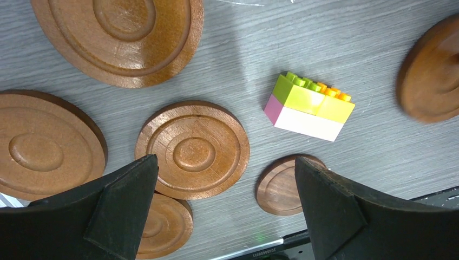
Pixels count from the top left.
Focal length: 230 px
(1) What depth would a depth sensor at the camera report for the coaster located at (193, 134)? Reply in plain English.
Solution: The camera sees the coaster located at (193, 134) at a depth of 21.6 cm.
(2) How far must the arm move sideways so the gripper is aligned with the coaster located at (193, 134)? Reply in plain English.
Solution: In the left-right direction, the coaster located at (193, 134) is displaced from the claw by 3.1 cm to the left.
